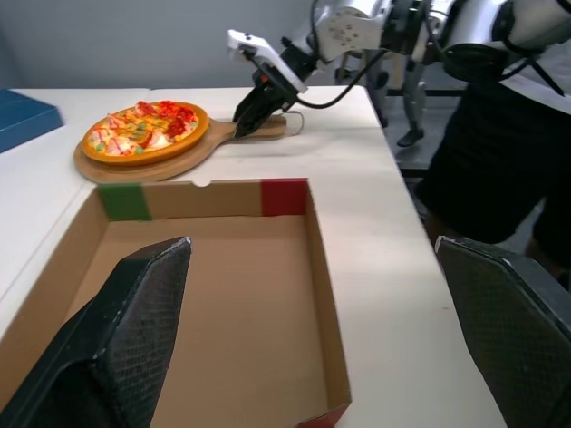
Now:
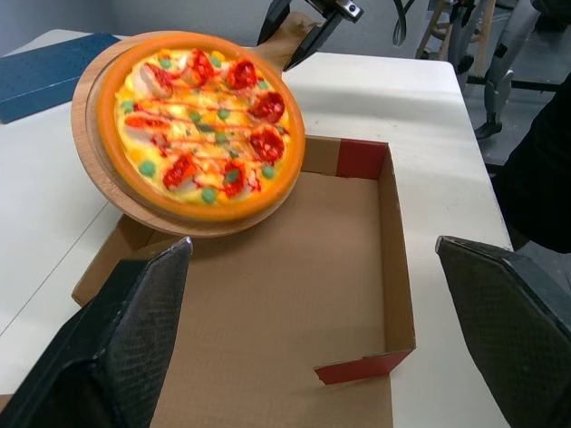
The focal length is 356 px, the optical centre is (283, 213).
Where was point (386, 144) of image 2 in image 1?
[306, 180]
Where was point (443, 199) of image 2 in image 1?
[368, 227]
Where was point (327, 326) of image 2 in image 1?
[268, 383]
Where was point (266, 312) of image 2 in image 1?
[203, 380]
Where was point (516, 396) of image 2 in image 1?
on the gripper
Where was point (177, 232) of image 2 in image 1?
hidden
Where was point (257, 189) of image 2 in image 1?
hidden
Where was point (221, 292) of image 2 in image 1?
hidden
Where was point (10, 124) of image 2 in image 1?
out of view
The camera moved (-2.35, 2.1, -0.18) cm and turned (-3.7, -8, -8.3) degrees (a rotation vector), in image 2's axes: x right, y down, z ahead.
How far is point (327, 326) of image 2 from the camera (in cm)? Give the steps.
In image 1: (268, 383)
Lens distortion: small
Corrected for the turn = (268, 383) rotated by (3.7, 8, 8.3) degrees = (295, 355)
Shift in x = 295 − 327 = -32 px
Pixels from centre = 295 − 283 = 12 px
Depth = (focal length × move right − pixels from centre × move ahead) ÷ shift = (356 × (-2.35) − 12 × (-0.18)) ÷ (-32) = (-836.6 − (-2.16)) ÷ (-32) = -834.44 ÷ (-32) = 26.1 cm
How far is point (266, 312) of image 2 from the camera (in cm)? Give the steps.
In image 1: (203, 380)
Lens distortion: small
Corrected for the turn = (203, 380) rotated by (3.7, 8, 8.3) degrees = (235, 340)
Shift in x = 235 − 266 = -31 px
Pixels from centre = 235 − 283 = -48 px
Depth = (focal length × move right − pixels from centre × move ahead) ÷ shift = (356 × (-2.35) − (-48) × (-0.18)) ÷ (-31) = (-836.6 − 8.64) ÷ (-31) = -845.24 ÷ (-31) = 27.3 cm
